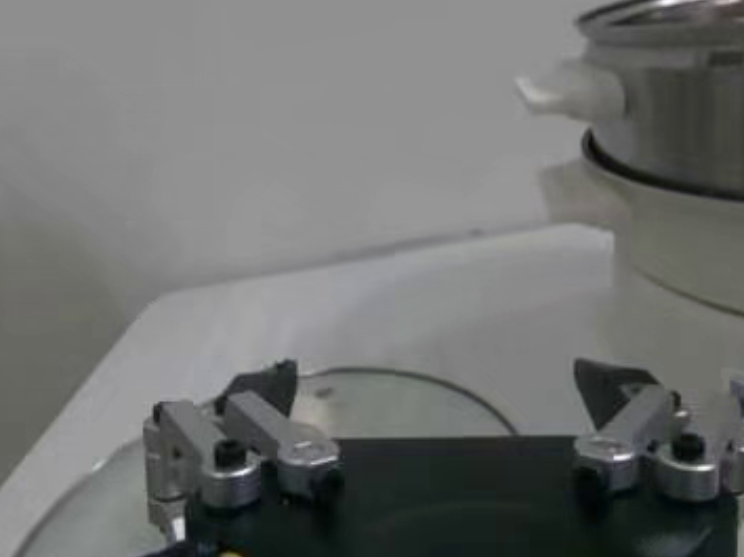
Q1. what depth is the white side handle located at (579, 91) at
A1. Somewhere near 33.4 cm.

